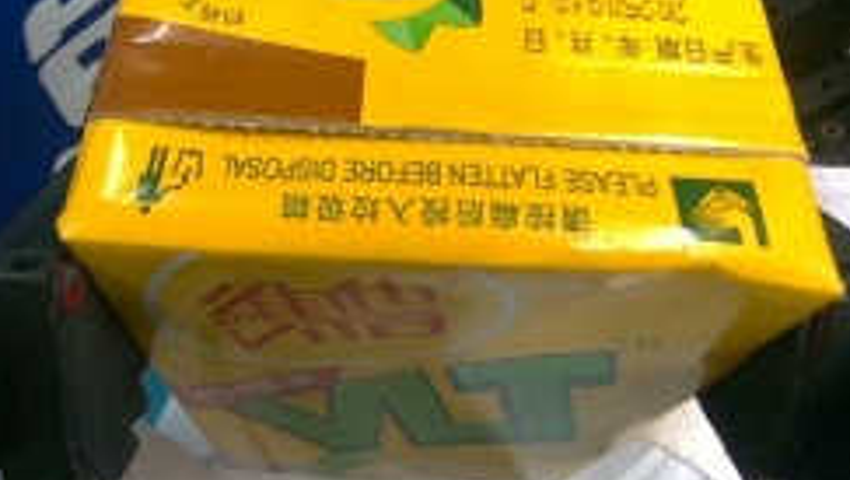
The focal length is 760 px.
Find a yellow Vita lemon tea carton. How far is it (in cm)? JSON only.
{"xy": [442, 232], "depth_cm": 6.5}
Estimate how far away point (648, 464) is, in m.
0.17
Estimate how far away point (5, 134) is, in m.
0.12
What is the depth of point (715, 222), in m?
0.07
